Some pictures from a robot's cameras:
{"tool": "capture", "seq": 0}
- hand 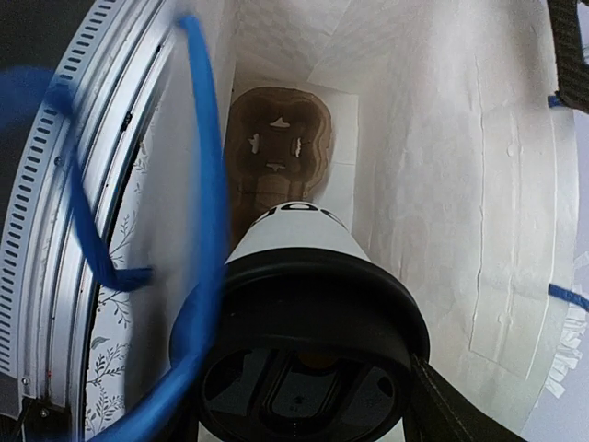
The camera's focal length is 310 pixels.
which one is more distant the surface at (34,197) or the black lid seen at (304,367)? The surface at (34,197)
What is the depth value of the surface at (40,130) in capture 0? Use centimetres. Around 26.0 cm
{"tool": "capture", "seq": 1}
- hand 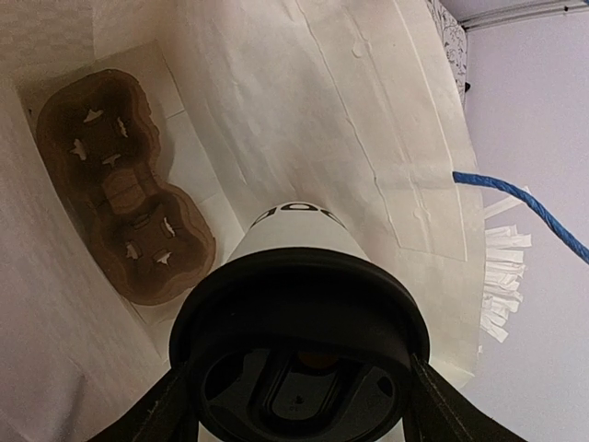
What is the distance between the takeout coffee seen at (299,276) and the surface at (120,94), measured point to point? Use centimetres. Around 26.1 cm
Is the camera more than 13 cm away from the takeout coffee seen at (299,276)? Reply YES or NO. NO
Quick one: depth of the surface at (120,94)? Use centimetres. Around 24.1 cm
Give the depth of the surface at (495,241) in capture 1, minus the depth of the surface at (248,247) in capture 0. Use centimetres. 21.3 cm
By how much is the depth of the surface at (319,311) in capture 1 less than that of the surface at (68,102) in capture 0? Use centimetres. 19.4 cm
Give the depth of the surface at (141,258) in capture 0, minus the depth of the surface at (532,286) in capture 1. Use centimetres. -14.6 cm
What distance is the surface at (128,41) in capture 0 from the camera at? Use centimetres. Around 28.7 cm
